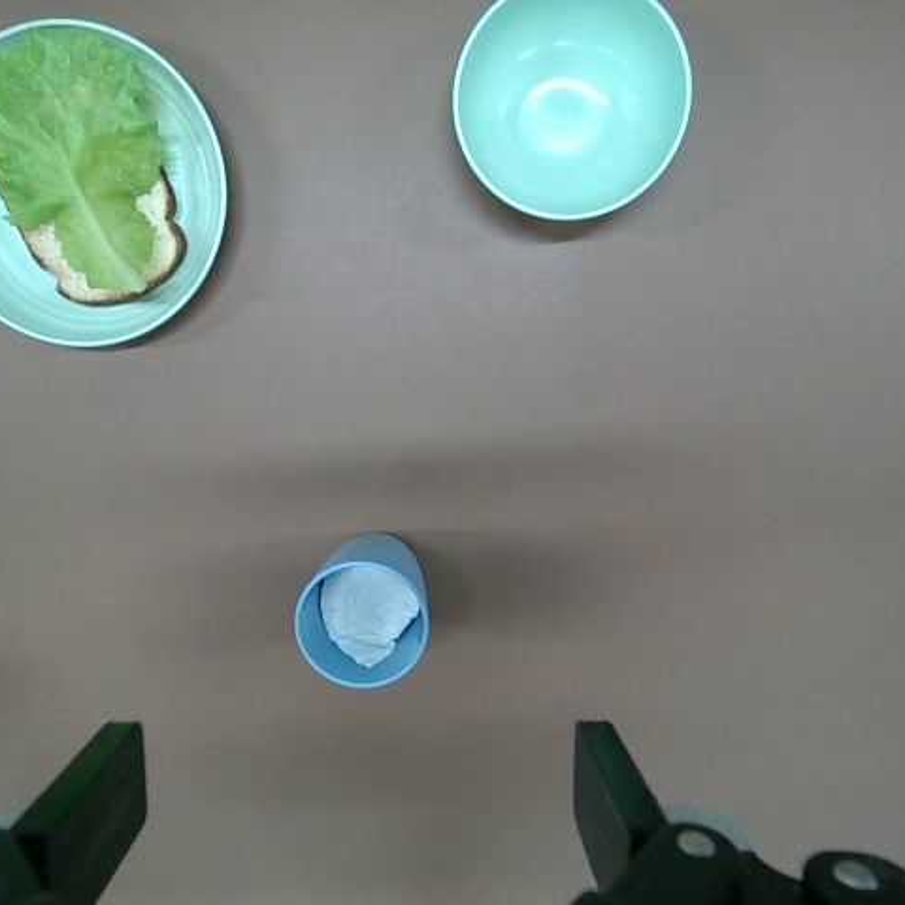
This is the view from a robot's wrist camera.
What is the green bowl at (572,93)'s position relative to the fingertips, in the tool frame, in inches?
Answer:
4.4 inches to the right, 10.4 inches up and 12.3 inches forward, relative to the hand.
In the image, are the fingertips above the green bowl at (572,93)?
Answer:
No.
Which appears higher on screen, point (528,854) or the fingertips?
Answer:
The fingertips are higher in the camera image.
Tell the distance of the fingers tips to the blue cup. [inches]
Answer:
I'd put it at 11.7 inches.
